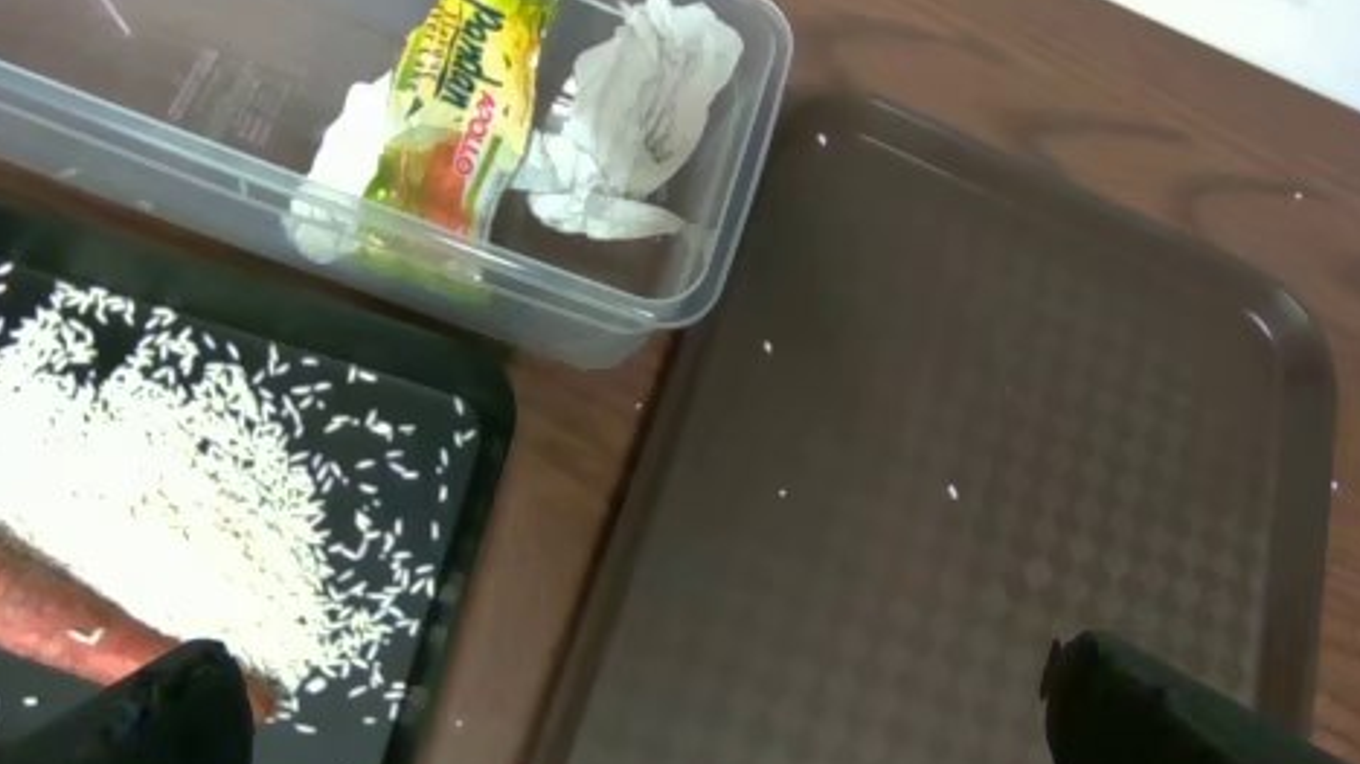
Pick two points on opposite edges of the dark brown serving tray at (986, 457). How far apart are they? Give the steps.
Physical size ≈ 30.5 cm
Edge pixels: (641, 470), (1309, 708)
Size in the image = √((1309 - 641)² + (708 - 470)²) = 709 px
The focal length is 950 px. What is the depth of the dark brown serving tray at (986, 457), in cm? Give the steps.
Distance = focal length · physical size / size in the image = 950 · 30.5 / 709 = 40.9 cm
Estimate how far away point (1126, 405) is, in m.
0.43
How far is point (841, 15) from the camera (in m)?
0.46
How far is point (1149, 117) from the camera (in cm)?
48.5
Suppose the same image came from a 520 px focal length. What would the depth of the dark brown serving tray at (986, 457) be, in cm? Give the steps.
Distance = focal length · physical size / size in the image = 520 · 30.5 / 709 = 22.4 cm
